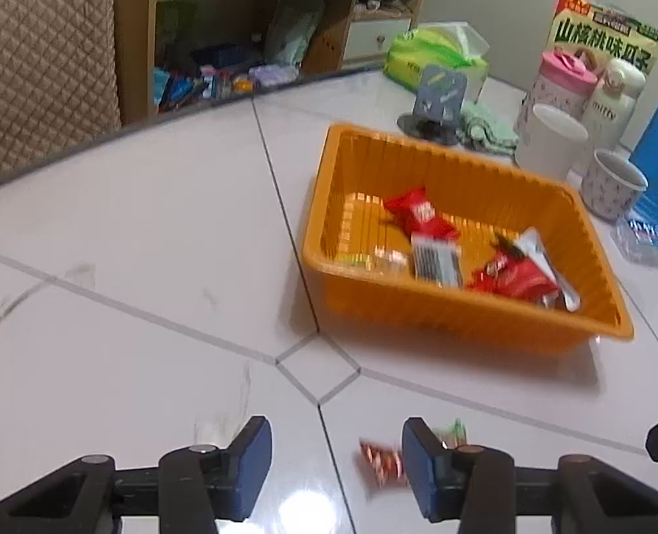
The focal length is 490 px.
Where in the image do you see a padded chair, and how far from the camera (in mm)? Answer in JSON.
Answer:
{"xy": [17, 37], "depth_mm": 778}

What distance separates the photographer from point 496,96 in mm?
822

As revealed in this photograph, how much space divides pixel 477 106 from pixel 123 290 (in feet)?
1.884

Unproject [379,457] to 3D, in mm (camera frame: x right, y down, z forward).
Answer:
(31, 118, 288)

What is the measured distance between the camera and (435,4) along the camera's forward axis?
4.412ft

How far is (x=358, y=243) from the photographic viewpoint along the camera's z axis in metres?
0.449

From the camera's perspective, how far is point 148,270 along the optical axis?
1.260ft

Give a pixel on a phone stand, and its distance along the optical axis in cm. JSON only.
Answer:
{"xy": [440, 103], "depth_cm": 59.5}

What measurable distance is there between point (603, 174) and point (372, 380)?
1.400 ft

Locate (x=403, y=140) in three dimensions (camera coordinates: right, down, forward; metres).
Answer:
(0.074, -0.128, 0.477)

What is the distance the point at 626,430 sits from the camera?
0.350 m

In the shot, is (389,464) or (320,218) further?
(320,218)

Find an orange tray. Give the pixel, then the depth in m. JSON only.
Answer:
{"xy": [483, 326], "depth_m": 0.372}

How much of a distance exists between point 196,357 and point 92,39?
91.0 cm

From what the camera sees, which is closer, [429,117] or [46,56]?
[429,117]

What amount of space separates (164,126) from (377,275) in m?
0.360

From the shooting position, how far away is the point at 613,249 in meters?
0.542

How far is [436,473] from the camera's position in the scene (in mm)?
99

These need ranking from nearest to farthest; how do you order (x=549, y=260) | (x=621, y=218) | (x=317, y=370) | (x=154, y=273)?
(x=317, y=370)
(x=154, y=273)
(x=549, y=260)
(x=621, y=218)

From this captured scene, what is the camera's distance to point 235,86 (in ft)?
3.942
